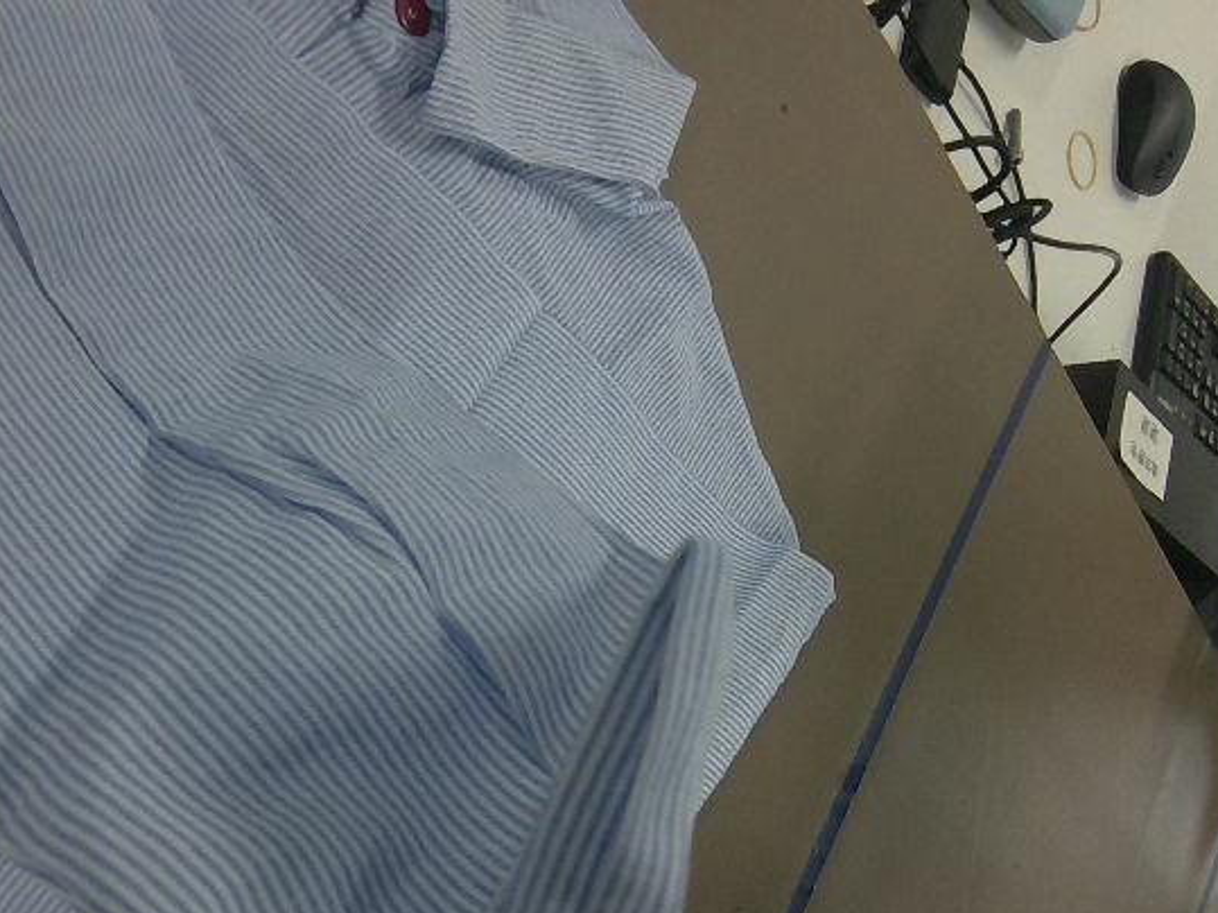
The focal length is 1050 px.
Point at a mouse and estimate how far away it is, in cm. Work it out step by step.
Position in the image: (1155, 100)
Endpoints: (1155, 62), (1155, 193)
Apparent size = 193 - 62 = 131 px
Physical size ~ 10.2 cm
Distance = focal length * physical size / apparent size = 1050 * 10.2 / 131 = 81.8 cm
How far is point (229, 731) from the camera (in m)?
0.26
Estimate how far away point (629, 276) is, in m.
0.37
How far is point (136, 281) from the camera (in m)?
0.27
